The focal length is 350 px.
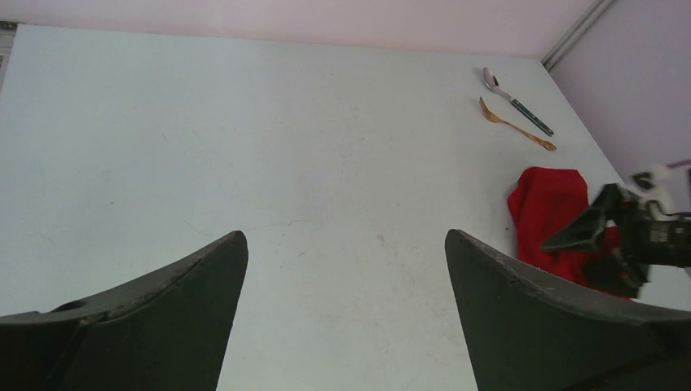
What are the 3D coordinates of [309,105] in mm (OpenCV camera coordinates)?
(-68, -164, 625)

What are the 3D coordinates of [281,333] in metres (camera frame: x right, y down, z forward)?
(-0.080, 0.167, 0.427)

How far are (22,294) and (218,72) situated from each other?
1.378 feet

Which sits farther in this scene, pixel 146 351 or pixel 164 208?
pixel 164 208

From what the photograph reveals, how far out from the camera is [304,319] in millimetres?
442

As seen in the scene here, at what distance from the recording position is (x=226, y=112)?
572mm

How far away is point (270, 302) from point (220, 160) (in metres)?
0.225

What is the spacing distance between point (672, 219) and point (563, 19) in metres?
0.623

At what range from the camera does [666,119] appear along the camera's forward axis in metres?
0.717

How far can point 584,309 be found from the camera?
6.7 centimetres

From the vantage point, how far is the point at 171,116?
542 millimetres

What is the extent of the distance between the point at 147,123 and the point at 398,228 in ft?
1.354

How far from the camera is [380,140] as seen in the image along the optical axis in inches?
24.67

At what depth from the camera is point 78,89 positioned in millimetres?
525

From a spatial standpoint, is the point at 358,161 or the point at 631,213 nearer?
the point at 631,213

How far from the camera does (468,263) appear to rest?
121mm

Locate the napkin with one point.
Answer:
[550,204]

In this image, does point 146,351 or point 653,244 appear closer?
point 146,351
